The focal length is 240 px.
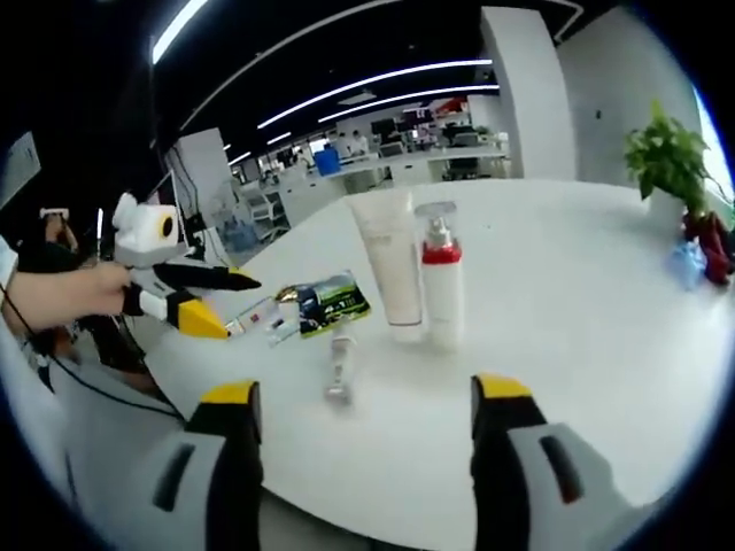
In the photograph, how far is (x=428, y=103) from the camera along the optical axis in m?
4.429

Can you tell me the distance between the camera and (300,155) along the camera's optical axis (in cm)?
489.3

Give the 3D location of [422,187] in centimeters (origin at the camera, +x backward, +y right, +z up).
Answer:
(-99.9, 25.0, 38.2)

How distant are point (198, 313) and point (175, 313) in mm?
22

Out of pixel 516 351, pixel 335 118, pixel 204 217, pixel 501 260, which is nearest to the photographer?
pixel 516 351

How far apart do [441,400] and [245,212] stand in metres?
3.982

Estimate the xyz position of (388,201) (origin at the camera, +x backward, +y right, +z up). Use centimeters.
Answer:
(-21.2, 2.1, 6.6)

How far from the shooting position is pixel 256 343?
361 millimetres

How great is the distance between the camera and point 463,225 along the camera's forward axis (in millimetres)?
554

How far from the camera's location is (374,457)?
175mm

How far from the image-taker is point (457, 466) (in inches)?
5.73

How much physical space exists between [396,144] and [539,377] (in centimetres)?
365.7

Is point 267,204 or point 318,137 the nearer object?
point 267,204

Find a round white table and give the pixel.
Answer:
(574, 276)

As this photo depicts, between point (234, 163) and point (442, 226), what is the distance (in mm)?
6426

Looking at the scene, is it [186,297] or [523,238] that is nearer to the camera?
[186,297]

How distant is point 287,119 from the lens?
471.6 centimetres

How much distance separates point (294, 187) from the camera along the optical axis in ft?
9.326
